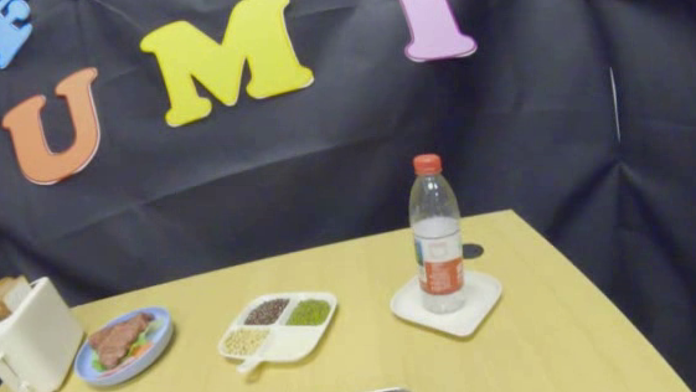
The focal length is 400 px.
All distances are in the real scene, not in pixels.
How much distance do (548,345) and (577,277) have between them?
0.596ft

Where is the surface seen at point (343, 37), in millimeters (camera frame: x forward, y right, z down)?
(882, -16, -443)

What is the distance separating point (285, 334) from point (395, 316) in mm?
158

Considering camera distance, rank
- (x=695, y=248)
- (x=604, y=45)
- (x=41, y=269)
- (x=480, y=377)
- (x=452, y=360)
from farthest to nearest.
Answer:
(x=41, y=269) > (x=604, y=45) > (x=695, y=248) > (x=452, y=360) > (x=480, y=377)

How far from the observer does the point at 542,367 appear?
1.198 feet

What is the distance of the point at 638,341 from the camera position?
35.4 cm

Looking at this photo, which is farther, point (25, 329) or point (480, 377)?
point (25, 329)

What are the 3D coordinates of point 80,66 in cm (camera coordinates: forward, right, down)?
(80.9, -67.8, -45.9)

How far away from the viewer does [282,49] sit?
34.86 inches

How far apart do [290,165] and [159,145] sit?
0.334 meters

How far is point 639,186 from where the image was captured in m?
0.822

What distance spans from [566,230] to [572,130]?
0.312 m

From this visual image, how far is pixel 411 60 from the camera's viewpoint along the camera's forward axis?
0.900 metres

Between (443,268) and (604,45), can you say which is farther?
(604,45)

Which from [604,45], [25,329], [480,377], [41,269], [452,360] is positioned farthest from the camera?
[41,269]

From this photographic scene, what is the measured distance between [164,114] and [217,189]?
263 mm

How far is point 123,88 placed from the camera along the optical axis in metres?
0.856

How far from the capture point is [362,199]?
98.3 centimetres

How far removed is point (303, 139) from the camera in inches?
37.00

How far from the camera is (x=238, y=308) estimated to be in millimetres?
647

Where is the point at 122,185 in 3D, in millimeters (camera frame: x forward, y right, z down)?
(903, -565, -71)

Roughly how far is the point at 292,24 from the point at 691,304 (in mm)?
1206
